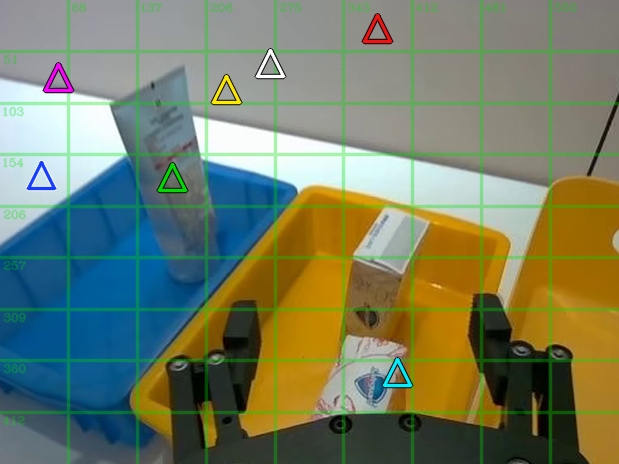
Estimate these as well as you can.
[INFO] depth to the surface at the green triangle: 36.1 centimetres
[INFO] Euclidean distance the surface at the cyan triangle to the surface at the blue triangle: 51.4 centimetres
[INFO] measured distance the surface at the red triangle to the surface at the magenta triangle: 49.7 centimetres
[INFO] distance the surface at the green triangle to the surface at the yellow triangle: 32.2 centimetres
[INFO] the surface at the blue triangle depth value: 59.6 centimetres
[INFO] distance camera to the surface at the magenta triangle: 75.8 centimetres
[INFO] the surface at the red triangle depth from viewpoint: 51.8 centimetres
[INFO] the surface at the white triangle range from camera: 59.8 centimetres
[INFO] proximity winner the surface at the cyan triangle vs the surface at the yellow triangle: the surface at the cyan triangle
